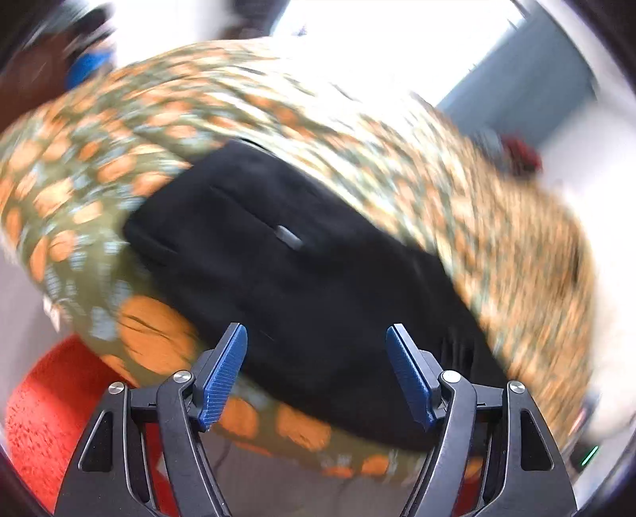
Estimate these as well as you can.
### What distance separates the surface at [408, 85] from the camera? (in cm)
Around 114.8cm.

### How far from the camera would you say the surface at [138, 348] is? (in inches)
I'd estimate 4.5in.

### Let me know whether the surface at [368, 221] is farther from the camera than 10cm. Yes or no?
Yes

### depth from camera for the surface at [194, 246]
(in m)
Roughly 0.155m.

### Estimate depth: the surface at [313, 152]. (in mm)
It's roughly 327mm from the lens.

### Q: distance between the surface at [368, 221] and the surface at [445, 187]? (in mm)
404mm or so.

